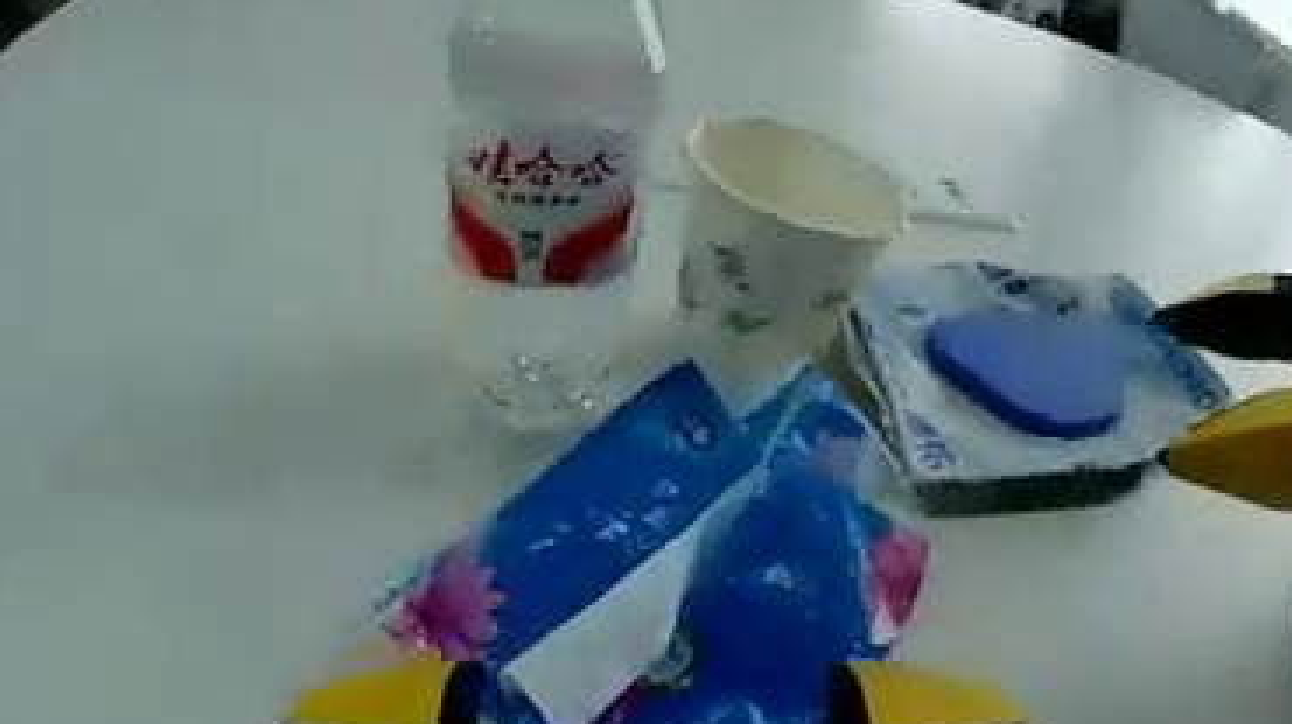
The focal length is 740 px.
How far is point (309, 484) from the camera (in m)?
0.207
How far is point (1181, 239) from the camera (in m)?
0.419
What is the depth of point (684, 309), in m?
0.266
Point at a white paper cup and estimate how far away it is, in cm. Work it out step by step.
Pixel: (772, 232)
Opposite edges: (684, 256), (870, 267)
Size in the image = √((870 − 684)² + (267 − 256)²) = 186 px
Physical size ≈ 6.1 cm
Distance = focal length × physical size ÷ size in the image = 740 × 6.1 ÷ 186 = 24.3 cm
